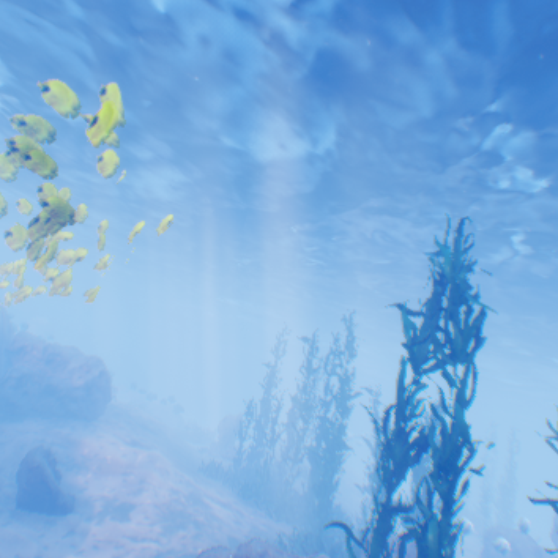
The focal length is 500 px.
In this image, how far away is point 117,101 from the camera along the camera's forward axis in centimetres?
710

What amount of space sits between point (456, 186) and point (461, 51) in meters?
7.19

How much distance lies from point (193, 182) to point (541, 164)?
14842mm

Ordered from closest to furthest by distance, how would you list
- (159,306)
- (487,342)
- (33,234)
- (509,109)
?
(33,234)
(509,109)
(487,342)
(159,306)

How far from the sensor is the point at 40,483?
50.7 feet

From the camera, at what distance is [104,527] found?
50.7 feet

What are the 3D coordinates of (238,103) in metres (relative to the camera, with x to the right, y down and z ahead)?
(-1.40, -6.06, 16.47)

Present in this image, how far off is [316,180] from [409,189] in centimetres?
367

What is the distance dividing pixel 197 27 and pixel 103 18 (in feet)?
10.0

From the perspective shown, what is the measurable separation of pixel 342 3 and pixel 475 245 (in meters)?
14.8

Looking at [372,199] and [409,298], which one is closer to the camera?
[372,199]

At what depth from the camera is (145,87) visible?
55.0 feet

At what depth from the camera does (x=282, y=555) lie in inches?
499

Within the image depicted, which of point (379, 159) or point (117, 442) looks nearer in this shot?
point (379, 159)

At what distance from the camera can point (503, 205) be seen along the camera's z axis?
1929 centimetres

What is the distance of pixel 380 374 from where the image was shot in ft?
255

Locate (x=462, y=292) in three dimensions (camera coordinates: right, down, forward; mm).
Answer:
(3210, 137, 9616)

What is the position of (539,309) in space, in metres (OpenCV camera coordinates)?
(13.99, 1.31, 30.04)

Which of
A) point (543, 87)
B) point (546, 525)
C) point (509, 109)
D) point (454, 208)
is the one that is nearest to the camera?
point (543, 87)

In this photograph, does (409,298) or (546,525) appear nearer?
(409,298)

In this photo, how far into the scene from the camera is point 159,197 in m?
27.9

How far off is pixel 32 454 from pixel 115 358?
43.7m

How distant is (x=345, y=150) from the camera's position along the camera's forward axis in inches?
707
